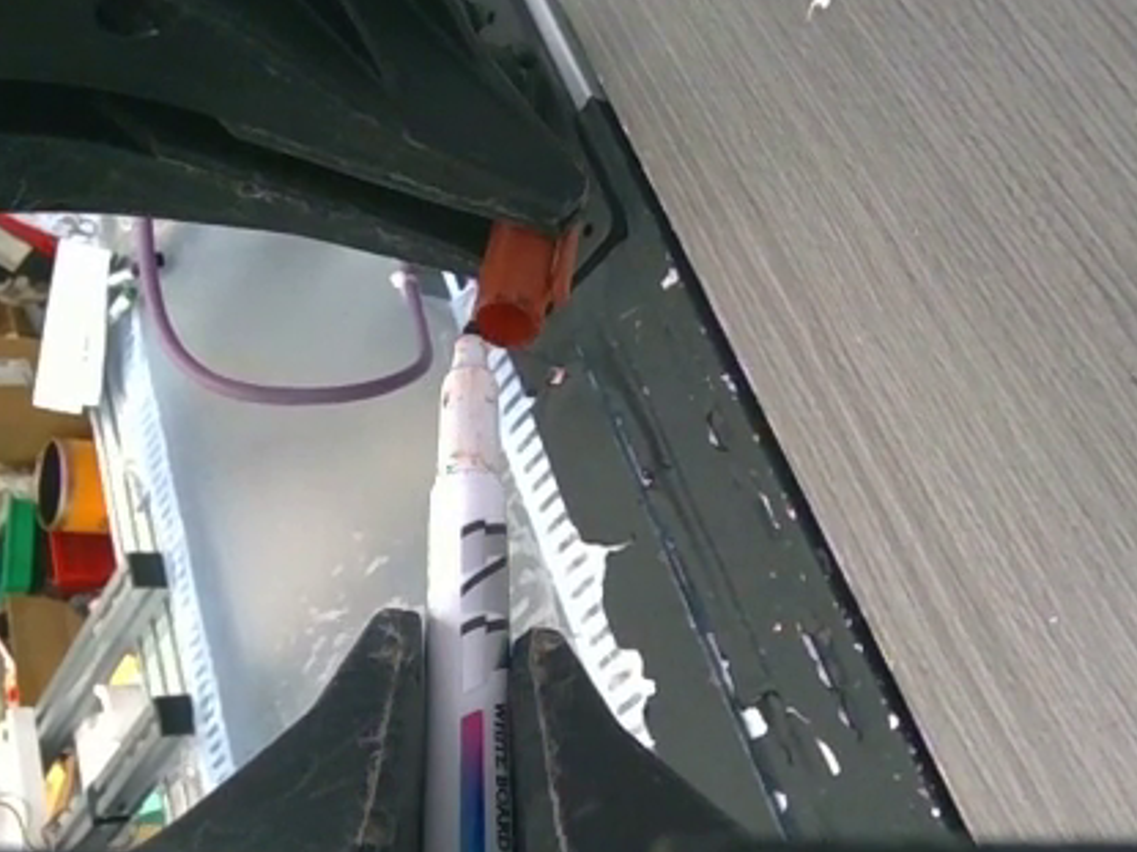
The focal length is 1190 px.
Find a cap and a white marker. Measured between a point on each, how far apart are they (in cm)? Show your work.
Cap: at (524, 283), depth ≈ 18.3 cm
White marker: at (469, 543), depth ≈ 14.5 cm
Gap across the image ≈ 3.9 cm
Depth gap = 18.3 - 14.5 = 3.8 cm
Total distance = sqrt(gap across the image^2 + depth gap^2) = sqrt(3.9^2 + 3.8^2) = 5.4 cm
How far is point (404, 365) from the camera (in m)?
0.64
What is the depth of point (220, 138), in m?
0.16
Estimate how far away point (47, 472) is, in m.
2.97
